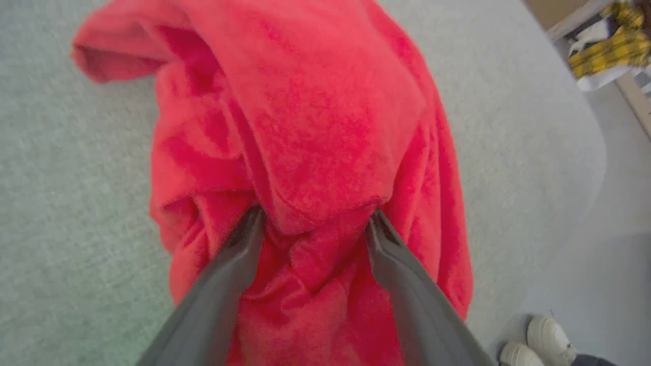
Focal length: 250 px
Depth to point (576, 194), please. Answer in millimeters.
274 millimeters
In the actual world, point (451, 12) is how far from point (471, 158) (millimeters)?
177 millimeters
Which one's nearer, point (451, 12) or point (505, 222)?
point (505, 222)
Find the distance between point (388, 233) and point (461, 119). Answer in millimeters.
180 millimeters
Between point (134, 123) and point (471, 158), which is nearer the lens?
point (134, 123)
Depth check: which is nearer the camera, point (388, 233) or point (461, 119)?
point (388, 233)
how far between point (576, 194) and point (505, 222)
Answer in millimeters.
145 millimeters
